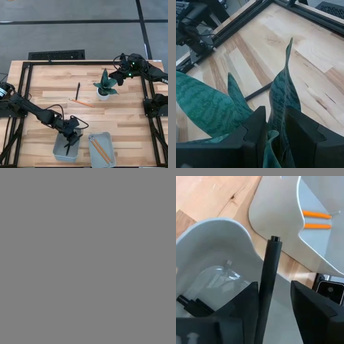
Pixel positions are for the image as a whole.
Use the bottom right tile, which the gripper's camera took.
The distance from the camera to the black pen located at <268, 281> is 4 in.
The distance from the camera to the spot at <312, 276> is 11 in.
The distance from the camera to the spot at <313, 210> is 11 in.
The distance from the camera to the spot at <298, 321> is 4 in.
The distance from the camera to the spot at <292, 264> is 9 in.
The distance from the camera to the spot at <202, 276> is 6 in.
